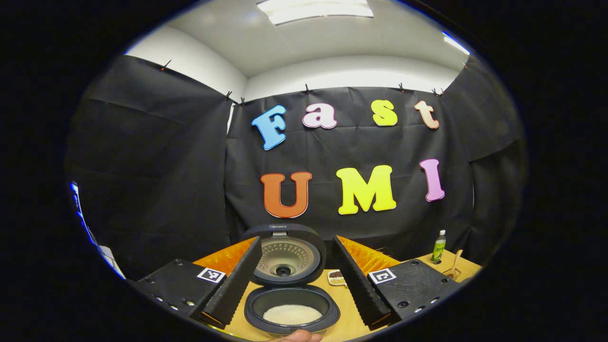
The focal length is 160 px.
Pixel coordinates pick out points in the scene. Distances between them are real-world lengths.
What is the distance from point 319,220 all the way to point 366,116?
0.811 m

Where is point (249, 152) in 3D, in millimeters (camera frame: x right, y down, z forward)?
(-365, -171, 987)

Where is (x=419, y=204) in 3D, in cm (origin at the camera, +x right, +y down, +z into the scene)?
(67.8, 19.7, 67.4)

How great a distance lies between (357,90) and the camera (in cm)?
94.8

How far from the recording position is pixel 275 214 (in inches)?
33.24

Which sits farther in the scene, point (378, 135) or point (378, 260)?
point (378, 135)

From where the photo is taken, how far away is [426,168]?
0.696m

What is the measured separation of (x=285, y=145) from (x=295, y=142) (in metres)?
0.070

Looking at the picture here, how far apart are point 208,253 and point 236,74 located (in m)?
2.450

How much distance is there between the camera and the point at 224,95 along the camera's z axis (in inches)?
39.40

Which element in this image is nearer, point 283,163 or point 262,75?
point 283,163

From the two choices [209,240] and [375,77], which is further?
[375,77]

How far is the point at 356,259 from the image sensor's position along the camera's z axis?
3.83 inches

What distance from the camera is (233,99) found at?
3.559ft

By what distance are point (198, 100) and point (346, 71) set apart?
1.650 meters

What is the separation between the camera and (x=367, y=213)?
76.5cm

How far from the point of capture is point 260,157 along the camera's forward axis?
3.206 feet

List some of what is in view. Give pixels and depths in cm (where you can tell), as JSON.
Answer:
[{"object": "small sectioned dish", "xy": [336, 277], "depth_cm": 54.5}, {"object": "rice cooker", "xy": [290, 310]}, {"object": "green bottle", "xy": [439, 247]}]
